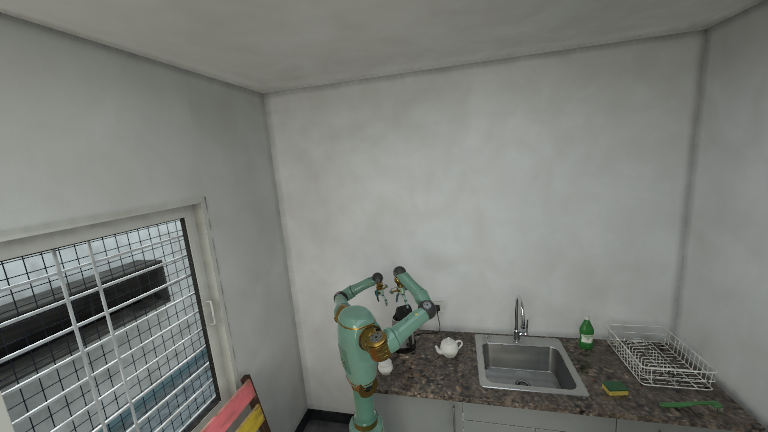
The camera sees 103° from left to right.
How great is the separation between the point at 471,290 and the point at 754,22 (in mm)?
1864

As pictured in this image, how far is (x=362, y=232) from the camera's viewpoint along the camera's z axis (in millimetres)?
2227

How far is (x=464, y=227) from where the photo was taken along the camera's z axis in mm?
2054

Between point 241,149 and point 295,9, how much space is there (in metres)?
1.121

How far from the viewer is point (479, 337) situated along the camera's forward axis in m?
2.117

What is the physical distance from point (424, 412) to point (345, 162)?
1624 millimetres

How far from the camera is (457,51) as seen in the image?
5.307 ft

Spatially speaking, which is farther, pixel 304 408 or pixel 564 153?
pixel 304 408

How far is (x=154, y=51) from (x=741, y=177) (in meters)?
2.681

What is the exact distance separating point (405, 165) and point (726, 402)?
2021 mm

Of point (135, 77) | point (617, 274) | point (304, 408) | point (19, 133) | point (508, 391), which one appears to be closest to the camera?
point (19, 133)

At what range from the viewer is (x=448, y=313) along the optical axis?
7.220ft

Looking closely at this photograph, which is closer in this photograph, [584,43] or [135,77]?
[135,77]

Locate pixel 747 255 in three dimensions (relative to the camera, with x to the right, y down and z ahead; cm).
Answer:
(165.6, 18.0, 139.4)

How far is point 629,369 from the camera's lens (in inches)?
67.56

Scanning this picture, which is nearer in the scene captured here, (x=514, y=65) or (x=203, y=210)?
(x=203, y=210)

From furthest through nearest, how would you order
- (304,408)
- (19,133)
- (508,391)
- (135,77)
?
(304,408), (508,391), (135,77), (19,133)

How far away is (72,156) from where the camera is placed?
3.573 feet

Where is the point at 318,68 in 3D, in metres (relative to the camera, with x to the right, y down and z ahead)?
(-0.368, -0.828, 1.718)

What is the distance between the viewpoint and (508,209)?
1.969 metres

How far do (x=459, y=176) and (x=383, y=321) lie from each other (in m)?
1.218

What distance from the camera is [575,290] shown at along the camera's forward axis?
6.477 feet

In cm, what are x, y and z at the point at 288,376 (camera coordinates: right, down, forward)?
(-74.4, 125.1, 238.6)
